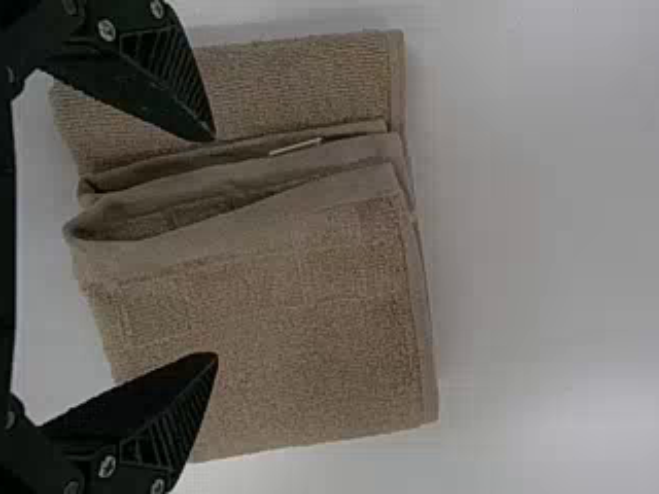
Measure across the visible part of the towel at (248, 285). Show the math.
Physical size ≈ 21.9 cm
Opposite edges: (225, 48), (264, 449)
Apparent size = √((264 − 225)² + (449 − 48)²) = 403 px
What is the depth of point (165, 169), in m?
0.225
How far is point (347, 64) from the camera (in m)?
0.224
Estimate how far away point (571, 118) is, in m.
0.263
